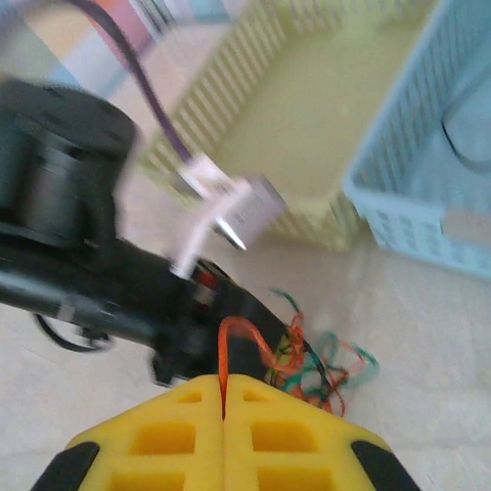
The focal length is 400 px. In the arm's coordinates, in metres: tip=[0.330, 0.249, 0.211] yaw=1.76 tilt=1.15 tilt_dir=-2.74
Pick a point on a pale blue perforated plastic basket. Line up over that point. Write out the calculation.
Pale blue perforated plastic basket: at (432, 210)
Spot straight below the gripper: (368, 485)
Gap right in the image: about 0.075 m
Gap up in the image: about 0.118 m
Image right, in the arm's axes = (cos(yaw), sin(yaw)) = (cos(1.76), sin(1.76)) = (-0.188, 0.982)
Image up, in the arm's axes = (-sin(yaw), cos(yaw)) = (-0.982, -0.188)
Move = gap right * image right + gap up * image up = 0.075 * (-0.188, 0.982) + 0.118 * (-0.982, -0.188) = (-0.130, 0.051) m
Goal = tip + move = (0.330, 0.249) + (-0.130, 0.051) = (0.200, 0.300) m
Distance to move = sqrt((-0.130)^2 + 0.051^2) = 0.140 m
Lined up before the move (within 0.02 m)? 0.140 >= 0.02, so no
